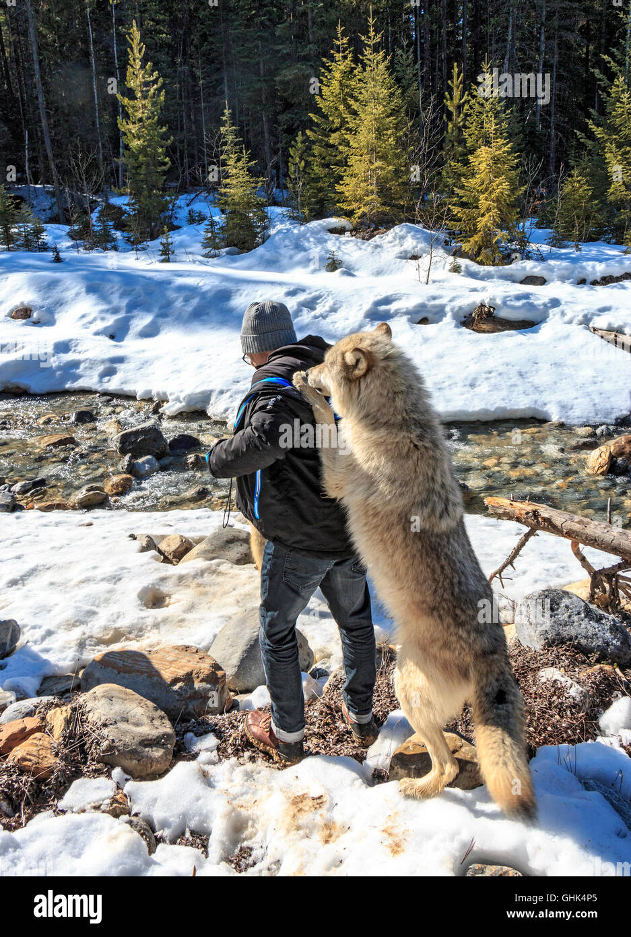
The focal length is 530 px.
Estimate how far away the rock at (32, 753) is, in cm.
277.0
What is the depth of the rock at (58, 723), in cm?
300.2
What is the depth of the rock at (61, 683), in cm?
370.3
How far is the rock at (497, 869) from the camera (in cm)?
215.0
